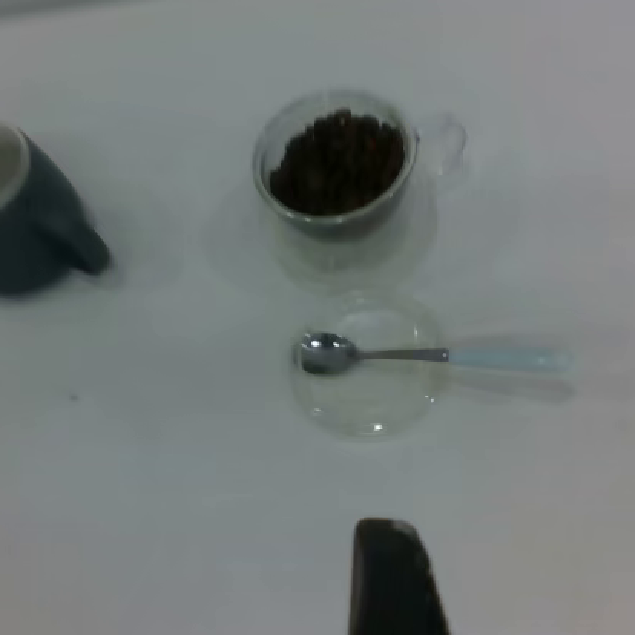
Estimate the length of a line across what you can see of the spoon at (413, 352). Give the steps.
Real size ≈ 14.1 cm
Endpoints: (298, 352), (566, 352)
Apparent size = 566 - 298 = 268 px
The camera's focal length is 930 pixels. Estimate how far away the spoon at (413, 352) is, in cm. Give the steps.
Depth = focal length * real size / apparent size = 930 * 14.1 / 268 = 48.9 cm
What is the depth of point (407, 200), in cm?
56.6
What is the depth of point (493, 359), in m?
0.503
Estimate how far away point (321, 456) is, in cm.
50.2
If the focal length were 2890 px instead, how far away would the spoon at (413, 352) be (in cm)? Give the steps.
Depth = focal length * real size / apparent size = 2890 * 14.1 / 268 = 152.0 cm
